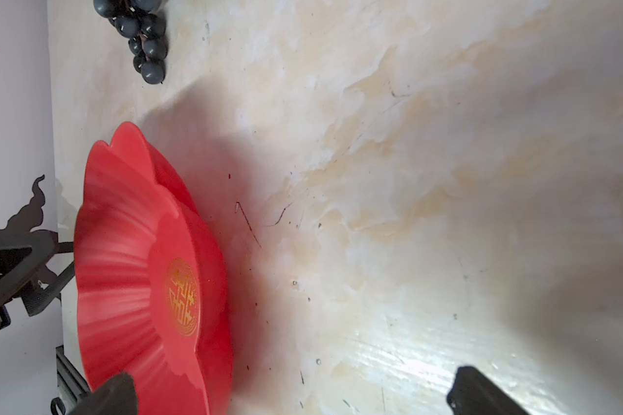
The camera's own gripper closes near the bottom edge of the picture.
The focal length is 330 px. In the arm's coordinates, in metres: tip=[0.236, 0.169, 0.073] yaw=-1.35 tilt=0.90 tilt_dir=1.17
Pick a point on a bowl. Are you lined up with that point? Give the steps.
Bowl: at (122, 251)
Going straight down, the gripper lands at: (404, 333)
Gap right in the picture ~ -0.240 m
Gap up in the picture ~ 0.013 m
Picture right, in the arm's axes = (cos(yaw), sin(yaw)) = (cos(-1.35), sin(-1.35)) = (0.219, -0.976)
Picture up, in the arm's axes = (-sin(yaw), cos(yaw)) = (0.976, 0.219)
Move = gap right * picture right + gap up * picture up = -0.240 * (0.219, -0.976) + 0.013 * (0.976, 0.219) = (-0.040, 0.237) m
Goal = tip + move = (0.236, 0.169) + (-0.040, 0.237) = (0.196, 0.406) m
Length of the move = sqrt((-0.040)**2 + 0.237**2) = 0.240 m
Lined up (within 0.02 m)? 0.240 >= 0.02, so no
